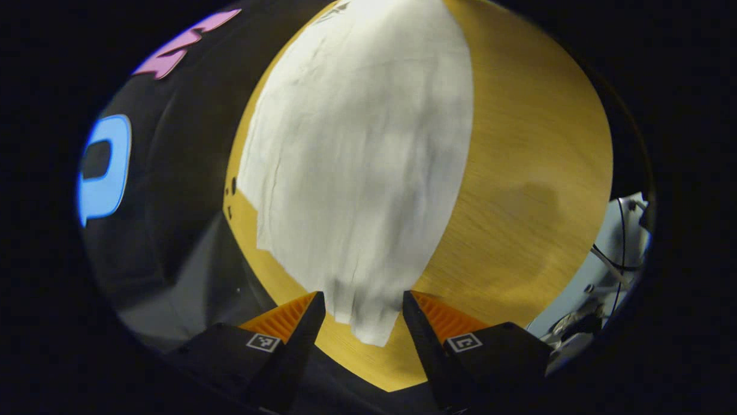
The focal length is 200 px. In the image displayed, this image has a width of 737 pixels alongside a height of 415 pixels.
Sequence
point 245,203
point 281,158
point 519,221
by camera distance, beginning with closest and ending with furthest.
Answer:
1. point 519,221
2. point 281,158
3. point 245,203

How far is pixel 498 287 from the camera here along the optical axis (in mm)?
97

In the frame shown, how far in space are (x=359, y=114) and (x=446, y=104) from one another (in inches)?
3.43

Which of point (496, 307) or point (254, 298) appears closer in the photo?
point (496, 307)

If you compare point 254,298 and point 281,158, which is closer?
point 281,158

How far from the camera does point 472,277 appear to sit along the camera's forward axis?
0.110 meters

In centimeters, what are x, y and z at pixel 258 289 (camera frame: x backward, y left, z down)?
(-55.3, 39.8, 33.8)

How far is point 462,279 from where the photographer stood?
11.4 cm

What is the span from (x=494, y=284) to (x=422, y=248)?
0.062 m

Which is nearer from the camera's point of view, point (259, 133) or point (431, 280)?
point (431, 280)

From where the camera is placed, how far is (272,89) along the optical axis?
30.9 centimetres

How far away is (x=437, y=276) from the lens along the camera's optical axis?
0.126 metres

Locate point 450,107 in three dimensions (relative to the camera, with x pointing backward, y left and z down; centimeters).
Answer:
(-11.4, -6.0, -8.3)

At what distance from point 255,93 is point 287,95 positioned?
0.293 meters

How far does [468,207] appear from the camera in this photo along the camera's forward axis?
11.4cm

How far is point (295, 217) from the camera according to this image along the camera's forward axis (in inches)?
9.19

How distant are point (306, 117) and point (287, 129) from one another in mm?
49

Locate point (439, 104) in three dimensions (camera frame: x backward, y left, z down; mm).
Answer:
(-118, -53, -88)

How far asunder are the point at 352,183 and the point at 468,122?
114 millimetres

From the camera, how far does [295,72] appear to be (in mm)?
260

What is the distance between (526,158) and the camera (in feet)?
0.280

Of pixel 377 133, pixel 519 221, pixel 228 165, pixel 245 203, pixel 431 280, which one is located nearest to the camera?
pixel 519 221

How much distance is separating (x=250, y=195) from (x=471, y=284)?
0.405 meters
